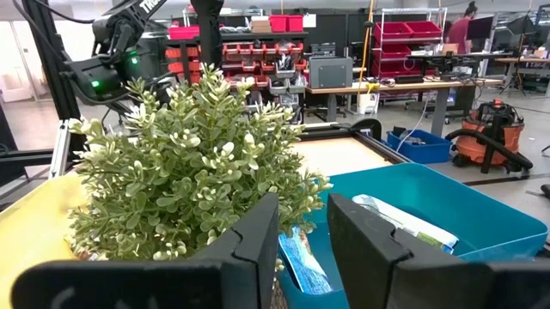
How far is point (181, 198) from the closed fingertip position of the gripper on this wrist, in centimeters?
8.6

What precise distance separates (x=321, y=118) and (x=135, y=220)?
2774 millimetres

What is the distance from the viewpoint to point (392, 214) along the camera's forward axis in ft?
1.140

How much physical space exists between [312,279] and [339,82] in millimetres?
2000

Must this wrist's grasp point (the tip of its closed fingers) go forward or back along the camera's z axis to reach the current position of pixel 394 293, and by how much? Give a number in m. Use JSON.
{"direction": "back", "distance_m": 0.051}

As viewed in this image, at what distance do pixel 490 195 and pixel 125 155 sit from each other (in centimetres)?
234.8

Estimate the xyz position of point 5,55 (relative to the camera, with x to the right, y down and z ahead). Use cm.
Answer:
(-373.8, -138.4, 380.7)

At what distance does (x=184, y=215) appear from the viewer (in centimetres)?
16.5

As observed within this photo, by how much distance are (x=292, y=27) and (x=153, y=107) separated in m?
2.019

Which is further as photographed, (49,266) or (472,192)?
(472,192)

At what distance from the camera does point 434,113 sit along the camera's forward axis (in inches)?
102.24

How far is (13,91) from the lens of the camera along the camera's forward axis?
3.838 metres

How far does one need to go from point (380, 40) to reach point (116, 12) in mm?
2908

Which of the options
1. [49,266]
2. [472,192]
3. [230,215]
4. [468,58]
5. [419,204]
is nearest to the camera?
[49,266]

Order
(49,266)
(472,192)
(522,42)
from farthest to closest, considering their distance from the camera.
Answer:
(522,42) > (472,192) > (49,266)

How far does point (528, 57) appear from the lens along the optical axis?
3969 mm

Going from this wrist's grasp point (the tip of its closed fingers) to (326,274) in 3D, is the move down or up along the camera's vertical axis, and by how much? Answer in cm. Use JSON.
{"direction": "down", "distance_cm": 11.6}

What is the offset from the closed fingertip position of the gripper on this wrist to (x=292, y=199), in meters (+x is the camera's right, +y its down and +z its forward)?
(0.001, 0.013, 0.088)

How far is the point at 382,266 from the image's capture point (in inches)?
2.46

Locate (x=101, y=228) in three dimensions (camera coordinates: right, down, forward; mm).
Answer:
(-101, 43, 160)

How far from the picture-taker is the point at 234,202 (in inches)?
6.53

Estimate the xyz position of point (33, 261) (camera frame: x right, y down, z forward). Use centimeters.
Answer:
(-31.0, 13.5, 35.0)

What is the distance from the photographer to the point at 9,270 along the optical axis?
1.098 ft

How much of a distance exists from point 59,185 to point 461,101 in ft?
11.368

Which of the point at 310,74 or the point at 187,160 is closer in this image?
the point at 187,160

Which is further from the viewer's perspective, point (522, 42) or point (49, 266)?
point (522, 42)

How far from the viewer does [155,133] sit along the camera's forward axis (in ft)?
0.533
